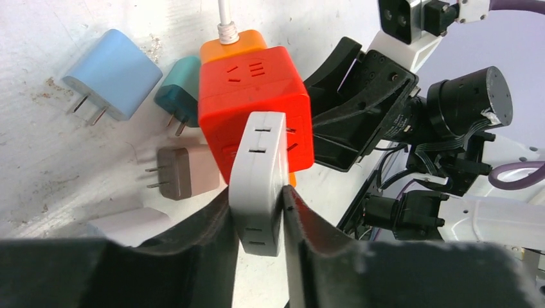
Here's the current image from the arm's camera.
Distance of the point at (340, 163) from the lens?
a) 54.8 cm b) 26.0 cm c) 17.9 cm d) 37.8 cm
b
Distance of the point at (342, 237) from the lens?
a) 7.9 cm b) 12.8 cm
a
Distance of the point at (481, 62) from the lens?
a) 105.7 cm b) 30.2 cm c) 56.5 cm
c
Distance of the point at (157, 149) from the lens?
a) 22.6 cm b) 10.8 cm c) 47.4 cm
a
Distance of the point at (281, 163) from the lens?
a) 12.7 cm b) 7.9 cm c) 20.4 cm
a
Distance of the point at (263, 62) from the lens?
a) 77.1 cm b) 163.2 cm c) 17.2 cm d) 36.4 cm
c
